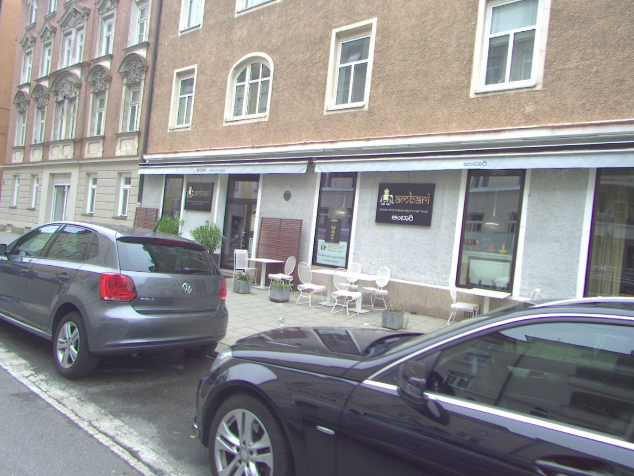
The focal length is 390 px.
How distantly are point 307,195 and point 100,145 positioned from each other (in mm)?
11858

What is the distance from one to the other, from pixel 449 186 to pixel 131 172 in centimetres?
1293

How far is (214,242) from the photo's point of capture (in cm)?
1043

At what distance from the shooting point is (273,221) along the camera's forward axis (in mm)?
11070

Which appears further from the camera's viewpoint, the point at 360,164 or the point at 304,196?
the point at 304,196

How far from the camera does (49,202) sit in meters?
20.5

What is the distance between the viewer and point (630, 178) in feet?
23.2

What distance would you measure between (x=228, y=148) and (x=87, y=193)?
9.51m

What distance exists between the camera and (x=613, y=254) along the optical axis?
7.00m

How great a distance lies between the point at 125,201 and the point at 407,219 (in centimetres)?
1300

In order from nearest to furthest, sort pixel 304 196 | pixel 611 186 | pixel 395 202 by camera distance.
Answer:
pixel 611 186, pixel 395 202, pixel 304 196

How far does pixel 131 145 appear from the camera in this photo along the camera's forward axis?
16.1 metres

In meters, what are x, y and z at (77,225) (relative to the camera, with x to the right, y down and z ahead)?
(-10.95, -0.57, 18.40)

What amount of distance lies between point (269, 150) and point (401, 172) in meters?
4.16

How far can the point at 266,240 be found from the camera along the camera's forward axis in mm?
11292

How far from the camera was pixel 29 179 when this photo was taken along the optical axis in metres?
22.0

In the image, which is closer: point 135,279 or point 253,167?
point 135,279

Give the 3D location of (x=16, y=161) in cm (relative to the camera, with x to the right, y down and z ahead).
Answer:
(-1722, -422, 2326)

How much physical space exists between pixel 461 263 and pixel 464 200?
1260 mm

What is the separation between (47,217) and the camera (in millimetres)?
20441

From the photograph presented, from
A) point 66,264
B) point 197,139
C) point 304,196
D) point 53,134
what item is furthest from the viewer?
point 53,134

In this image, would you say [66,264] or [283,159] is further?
[283,159]

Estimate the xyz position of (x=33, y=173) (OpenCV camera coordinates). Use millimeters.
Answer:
(-15206, -3324, 21773)
